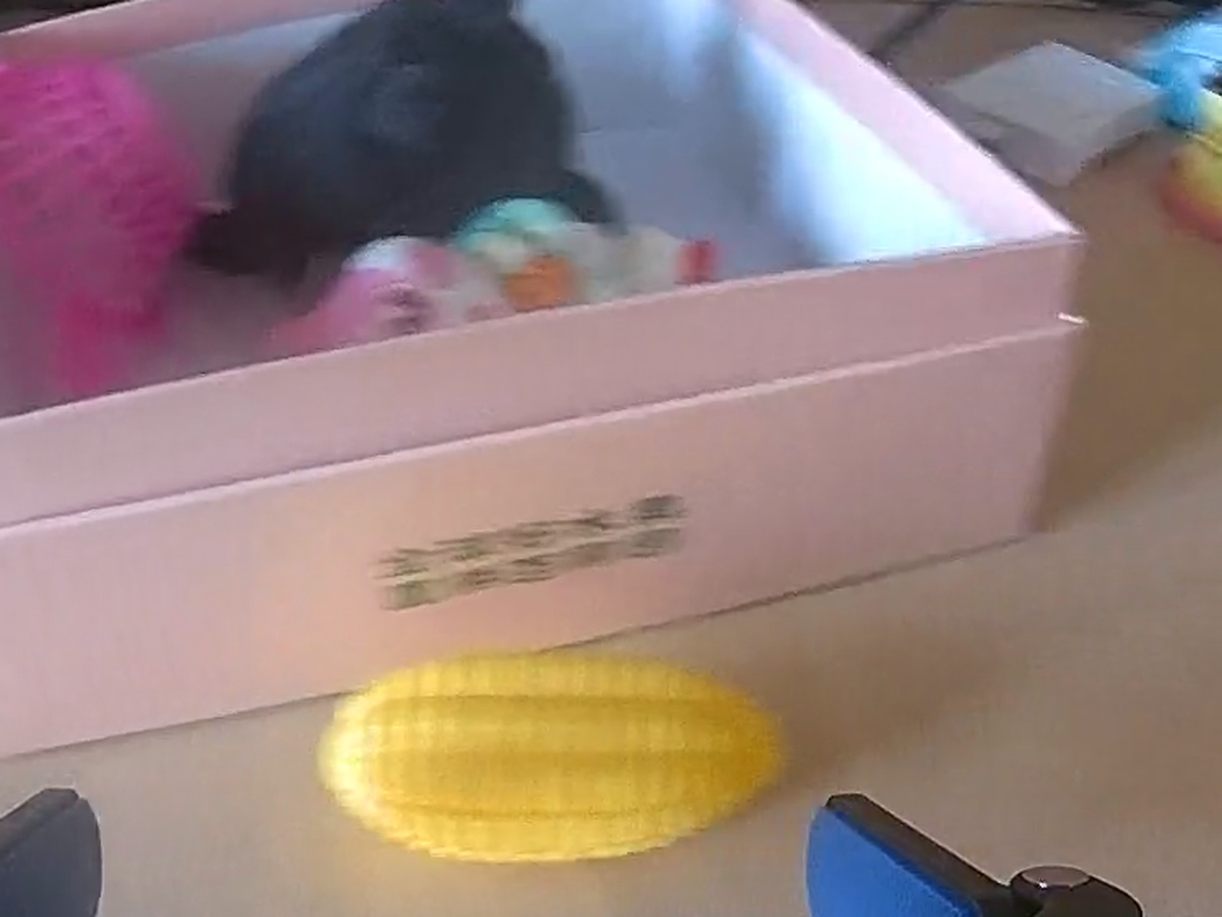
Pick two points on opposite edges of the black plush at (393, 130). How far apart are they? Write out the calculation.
Real size ≈ 8.0 cm
Opposite edges: (224, 169), (568, 91)
Size in the image = √((568 − 224)² + (169 − 91)²) = 353 px
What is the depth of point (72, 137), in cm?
25.0
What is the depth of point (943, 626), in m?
0.208
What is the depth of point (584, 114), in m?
0.343
